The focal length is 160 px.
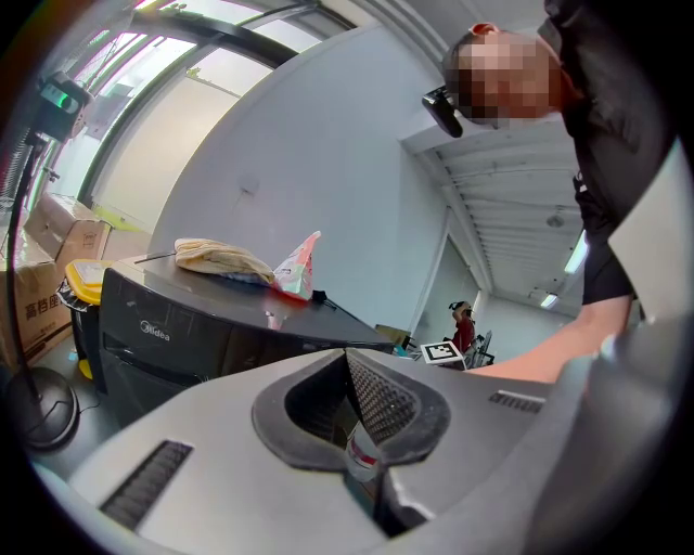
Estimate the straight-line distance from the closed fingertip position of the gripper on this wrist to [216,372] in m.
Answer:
0.225

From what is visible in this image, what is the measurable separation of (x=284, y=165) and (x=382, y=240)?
3.075ft

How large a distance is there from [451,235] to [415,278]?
4.083 ft

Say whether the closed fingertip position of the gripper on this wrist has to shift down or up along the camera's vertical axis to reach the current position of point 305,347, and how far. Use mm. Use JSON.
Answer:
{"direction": "down", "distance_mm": 68}

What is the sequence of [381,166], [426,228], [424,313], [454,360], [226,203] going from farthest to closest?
[424,313]
[426,228]
[381,166]
[226,203]
[454,360]

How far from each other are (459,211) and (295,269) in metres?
2.456

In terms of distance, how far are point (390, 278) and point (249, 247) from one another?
1.198 m

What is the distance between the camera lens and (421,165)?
1516 mm

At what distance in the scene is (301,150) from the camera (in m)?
0.882

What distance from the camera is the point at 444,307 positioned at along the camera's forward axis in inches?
107.07

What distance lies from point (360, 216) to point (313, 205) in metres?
0.380

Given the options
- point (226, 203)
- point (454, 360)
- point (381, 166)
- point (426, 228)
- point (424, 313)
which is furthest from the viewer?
point (424, 313)

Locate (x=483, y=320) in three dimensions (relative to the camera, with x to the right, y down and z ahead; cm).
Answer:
(432.1, 148.1, 414.4)

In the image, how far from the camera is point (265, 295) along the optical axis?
0.374 meters

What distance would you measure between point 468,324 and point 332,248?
6.187ft

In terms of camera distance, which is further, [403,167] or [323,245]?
[403,167]

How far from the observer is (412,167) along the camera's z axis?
144.2 cm

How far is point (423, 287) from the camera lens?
190.1 cm

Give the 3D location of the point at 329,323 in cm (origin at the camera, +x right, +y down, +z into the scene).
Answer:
(-3.9, 12.0, 37.7)

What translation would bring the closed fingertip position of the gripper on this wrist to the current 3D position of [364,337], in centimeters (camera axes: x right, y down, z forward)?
(3.9, 10.2, 26.7)

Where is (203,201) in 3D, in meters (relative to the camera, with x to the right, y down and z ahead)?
(-0.752, -0.384, 0.661)

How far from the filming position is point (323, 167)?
982 mm

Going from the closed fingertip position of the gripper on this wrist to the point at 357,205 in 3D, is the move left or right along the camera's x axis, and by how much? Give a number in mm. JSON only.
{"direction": "right", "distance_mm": 81}

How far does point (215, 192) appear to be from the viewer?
68.6 centimetres

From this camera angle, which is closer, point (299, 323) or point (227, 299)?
point (227, 299)

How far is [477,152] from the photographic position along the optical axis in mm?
1195

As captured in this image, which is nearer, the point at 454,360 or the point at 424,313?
the point at 454,360
